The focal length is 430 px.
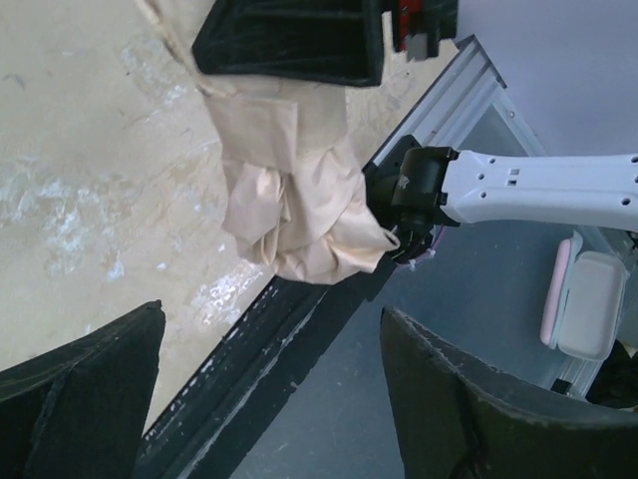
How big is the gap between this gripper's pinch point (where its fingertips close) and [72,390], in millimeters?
74

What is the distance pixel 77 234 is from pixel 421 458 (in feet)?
1.39

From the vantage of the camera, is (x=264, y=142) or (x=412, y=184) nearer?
(x=264, y=142)

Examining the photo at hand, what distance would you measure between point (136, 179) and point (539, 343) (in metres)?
0.68

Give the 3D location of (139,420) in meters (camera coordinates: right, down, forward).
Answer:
(-0.052, 0.052, 0.120)

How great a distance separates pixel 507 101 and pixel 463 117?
3.97 inches

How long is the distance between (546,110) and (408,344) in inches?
27.33

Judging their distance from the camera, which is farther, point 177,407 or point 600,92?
point 600,92

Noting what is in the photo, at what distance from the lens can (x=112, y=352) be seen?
99 millimetres

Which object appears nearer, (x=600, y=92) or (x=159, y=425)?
(x=159, y=425)

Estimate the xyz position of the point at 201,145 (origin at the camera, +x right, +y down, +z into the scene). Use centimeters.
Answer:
(-13.4, -10.7, 48.1)

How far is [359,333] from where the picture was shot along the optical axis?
0.57 m

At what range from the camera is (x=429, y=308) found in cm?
62.6

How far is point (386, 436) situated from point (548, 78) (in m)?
0.56

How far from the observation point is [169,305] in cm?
46.6

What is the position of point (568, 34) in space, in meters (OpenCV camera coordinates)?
(0.324, -0.267, 0.573)

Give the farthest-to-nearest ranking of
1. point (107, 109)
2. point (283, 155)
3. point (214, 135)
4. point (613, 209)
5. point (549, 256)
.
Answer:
1. point (549, 256)
2. point (214, 135)
3. point (107, 109)
4. point (613, 209)
5. point (283, 155)

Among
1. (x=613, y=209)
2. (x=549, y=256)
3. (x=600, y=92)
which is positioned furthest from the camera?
(x=549, y=256)

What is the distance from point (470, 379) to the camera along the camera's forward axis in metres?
0.09

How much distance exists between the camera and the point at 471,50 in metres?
0.66

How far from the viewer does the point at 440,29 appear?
13.6 cm

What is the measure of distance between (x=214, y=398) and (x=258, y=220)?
353 mm

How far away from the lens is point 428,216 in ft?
1.50

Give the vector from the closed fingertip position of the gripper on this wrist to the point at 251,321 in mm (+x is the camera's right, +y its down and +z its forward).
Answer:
(-65, 72, 360)

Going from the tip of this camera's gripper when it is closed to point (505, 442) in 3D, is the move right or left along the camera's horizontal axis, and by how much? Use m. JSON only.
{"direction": "right", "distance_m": 0.044}

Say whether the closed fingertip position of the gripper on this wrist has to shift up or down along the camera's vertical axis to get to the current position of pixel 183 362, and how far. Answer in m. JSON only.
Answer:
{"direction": "down", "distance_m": 0.113}

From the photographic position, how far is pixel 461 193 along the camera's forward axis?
419mm
